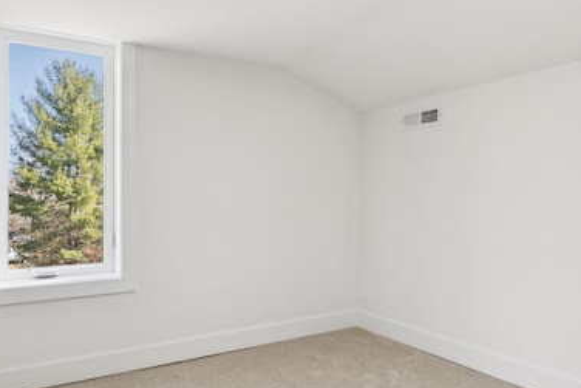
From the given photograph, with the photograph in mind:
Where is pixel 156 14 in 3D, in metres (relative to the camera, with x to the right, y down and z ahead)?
(-0.81, -1.07, 2.71)

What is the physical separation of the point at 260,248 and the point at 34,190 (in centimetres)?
174

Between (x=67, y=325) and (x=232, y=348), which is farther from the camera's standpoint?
(x=232, y=348)

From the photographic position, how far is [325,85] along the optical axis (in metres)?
4.03

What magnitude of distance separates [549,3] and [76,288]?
317 cm

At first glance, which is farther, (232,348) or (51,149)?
(232,348)

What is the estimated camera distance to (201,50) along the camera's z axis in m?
3.37

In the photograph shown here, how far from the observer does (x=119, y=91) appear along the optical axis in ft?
10.3

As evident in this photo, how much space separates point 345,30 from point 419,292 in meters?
2.11

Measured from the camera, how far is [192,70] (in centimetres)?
343

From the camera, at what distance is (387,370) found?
3216 millimetres

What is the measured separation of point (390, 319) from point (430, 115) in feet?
5.71

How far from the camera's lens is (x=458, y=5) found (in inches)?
103

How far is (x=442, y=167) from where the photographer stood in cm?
362

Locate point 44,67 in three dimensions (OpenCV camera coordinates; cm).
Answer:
(-168, -86, 301)

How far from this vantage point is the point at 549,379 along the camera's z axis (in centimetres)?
290

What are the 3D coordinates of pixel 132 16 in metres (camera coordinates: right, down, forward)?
(-0.96, -1.07, 2.72)

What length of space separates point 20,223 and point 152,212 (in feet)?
2.80

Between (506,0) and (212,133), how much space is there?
6.84 feet

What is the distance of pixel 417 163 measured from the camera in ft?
12.5

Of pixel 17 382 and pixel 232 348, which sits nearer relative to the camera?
pixel 17 382
